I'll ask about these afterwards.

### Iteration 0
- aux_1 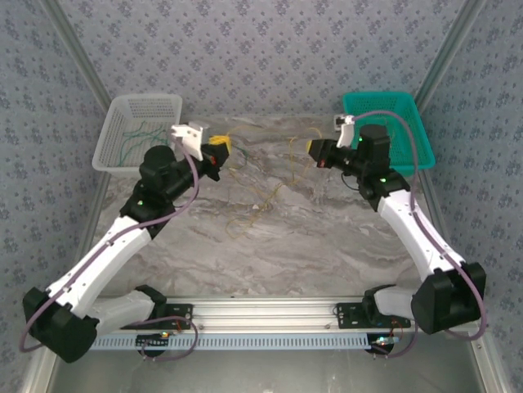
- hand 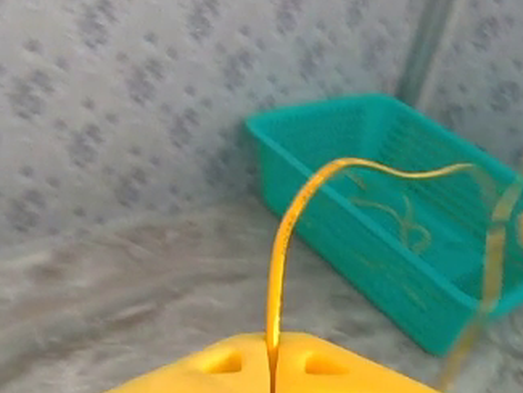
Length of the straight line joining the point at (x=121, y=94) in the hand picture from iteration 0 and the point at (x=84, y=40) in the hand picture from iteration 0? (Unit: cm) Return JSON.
{"estimate_cm": 7}

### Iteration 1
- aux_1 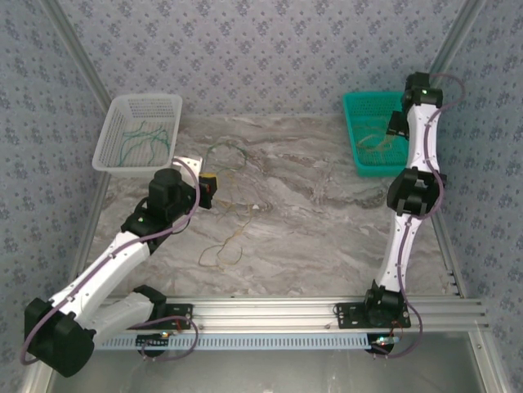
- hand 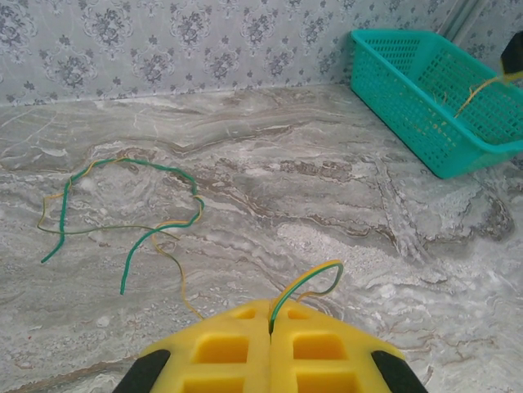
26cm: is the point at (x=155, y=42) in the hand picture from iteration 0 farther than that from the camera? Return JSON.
{"estimate": true}
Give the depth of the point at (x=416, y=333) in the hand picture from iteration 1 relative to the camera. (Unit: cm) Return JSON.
{"estimate_cm": 35}
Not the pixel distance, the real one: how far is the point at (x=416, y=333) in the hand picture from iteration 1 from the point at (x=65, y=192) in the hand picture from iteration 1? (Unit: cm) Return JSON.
{"estimate_cm": 42}
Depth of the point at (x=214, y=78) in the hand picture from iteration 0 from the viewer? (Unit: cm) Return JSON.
{"estimate_cm": 68}
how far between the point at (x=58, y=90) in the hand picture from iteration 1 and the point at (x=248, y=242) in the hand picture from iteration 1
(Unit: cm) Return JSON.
{"estimate_cm": 37}
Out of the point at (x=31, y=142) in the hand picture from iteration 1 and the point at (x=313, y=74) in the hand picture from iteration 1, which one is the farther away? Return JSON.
{"estimate": "point at (x=313, y=74) in the hand picture from iteration 1"}
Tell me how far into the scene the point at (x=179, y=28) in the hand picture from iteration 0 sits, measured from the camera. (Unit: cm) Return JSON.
{"estimate_cm": 61}
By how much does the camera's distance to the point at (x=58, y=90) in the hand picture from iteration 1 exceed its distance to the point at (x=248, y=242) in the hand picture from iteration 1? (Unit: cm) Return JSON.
{"estimate_cm": 9}
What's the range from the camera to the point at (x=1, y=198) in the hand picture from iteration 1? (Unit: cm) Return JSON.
{"estimate_cm": 35}
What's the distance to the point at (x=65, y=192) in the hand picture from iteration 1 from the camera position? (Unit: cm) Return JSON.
{"estimate_cm": 36}
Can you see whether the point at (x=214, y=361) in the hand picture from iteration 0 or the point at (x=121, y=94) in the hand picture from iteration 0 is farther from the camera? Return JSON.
{"estimate": "point at (x=121, y=94) in the hand picture from iteration 0"}
